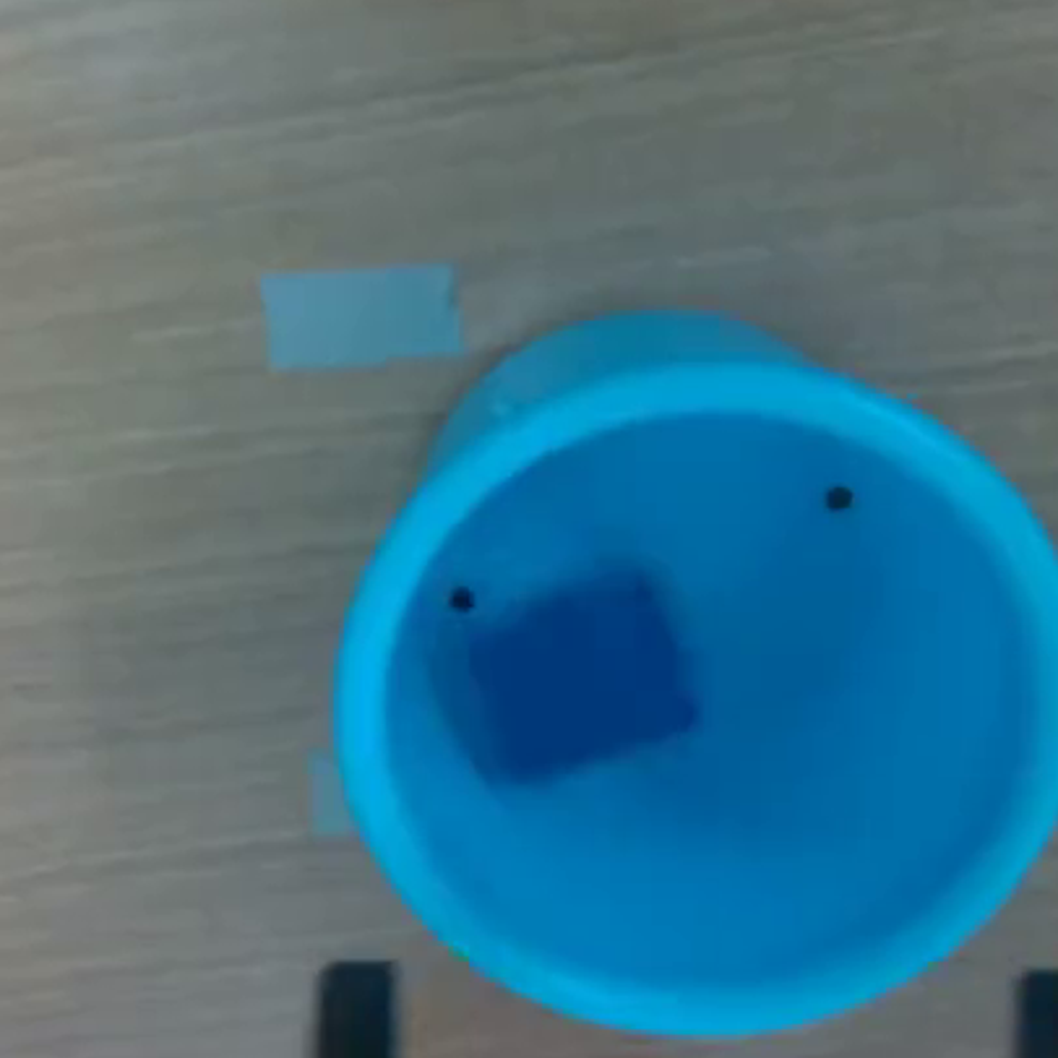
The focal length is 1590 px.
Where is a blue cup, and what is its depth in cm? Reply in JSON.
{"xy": [712, 657], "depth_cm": 28.5}
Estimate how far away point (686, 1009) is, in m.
0.229
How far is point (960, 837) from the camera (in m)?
0.226
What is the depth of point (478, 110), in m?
0.262
